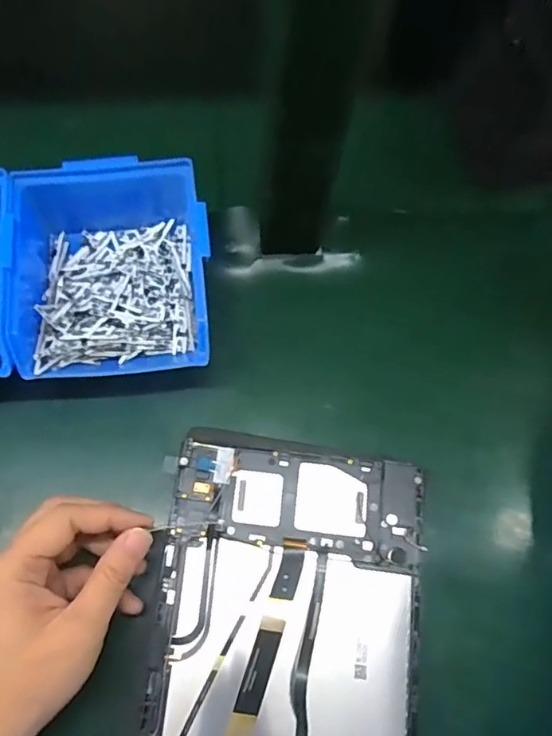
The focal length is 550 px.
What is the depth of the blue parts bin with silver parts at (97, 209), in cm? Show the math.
Opposite edges: (110, 157), (110, 376)
Real size ≈ 14.7 cm
Size in pixels = 376 - 157 = 219 px
Distance = focal length × real size / size in pixels = 550 × 14.7 / 219 = 36.9 cm
